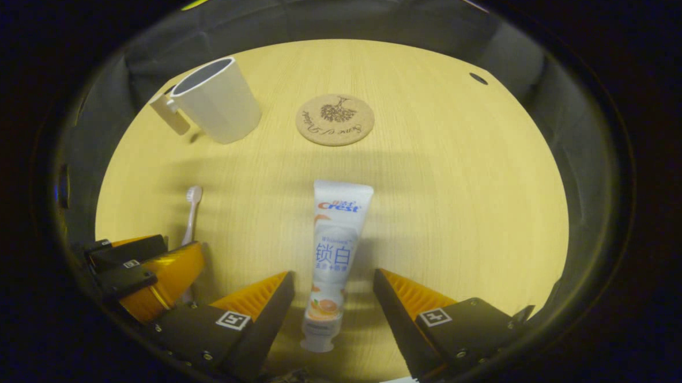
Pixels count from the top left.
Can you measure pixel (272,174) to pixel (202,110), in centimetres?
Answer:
Estimated: 10.9 centimeters.
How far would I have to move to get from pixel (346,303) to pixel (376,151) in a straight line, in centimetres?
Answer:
It's about 16.8 centimeters.
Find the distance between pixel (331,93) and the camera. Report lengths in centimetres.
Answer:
Pixel (331,93) sits about 22.1 centimeters away.
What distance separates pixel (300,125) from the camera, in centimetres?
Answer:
The camera is 19.4 centimeters from pixel (300,125).
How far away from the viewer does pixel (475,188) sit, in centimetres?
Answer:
The depth is 16.9 centimeters.
